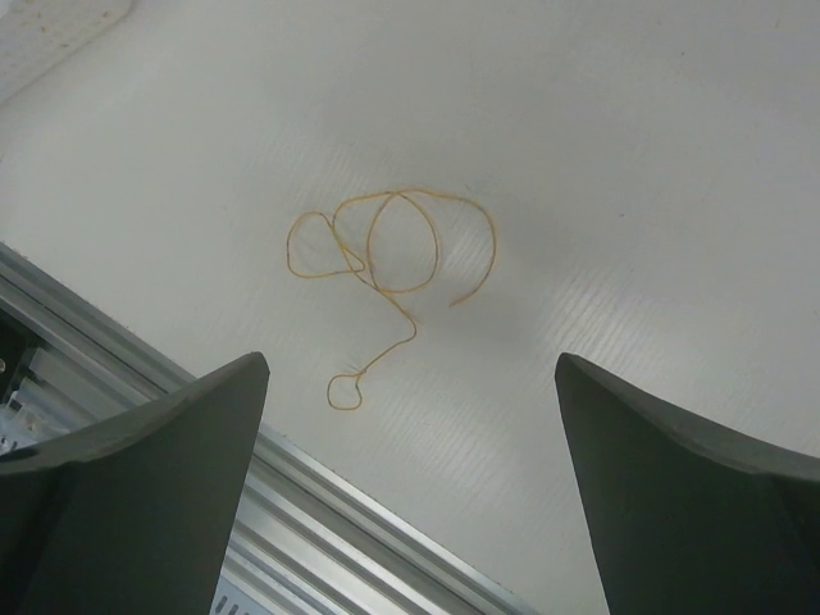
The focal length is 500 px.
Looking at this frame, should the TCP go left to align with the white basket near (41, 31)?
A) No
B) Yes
B
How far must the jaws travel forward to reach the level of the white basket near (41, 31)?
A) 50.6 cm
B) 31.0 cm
B
